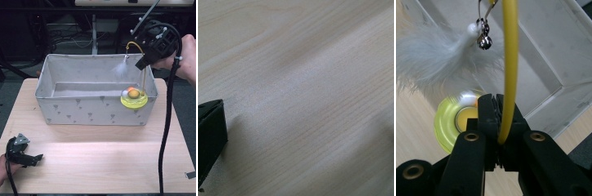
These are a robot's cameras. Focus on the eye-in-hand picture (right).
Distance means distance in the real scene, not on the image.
Input: How far is pixel [531, 136] away from pixel [560, 74]? A rough figure will do. Tell me briefly.
Output: Best guess: 50cm.
Input: What's nearer the camera in this picture, pixel [496, 171] or pixel [531, 136]? Answer in a sentence.
Output: That would be pixel [531, 136].
Input: Estimate the camera's range to pixel [466, 177]. A rough figure will do. Tell me briefly.
Output: 5cm or so.
Input: What's the z-distance of pixel [560, 74] from the camera? A rough figure will do. Answer in a sentence.
Output: It's roughly 54cm from the lens.
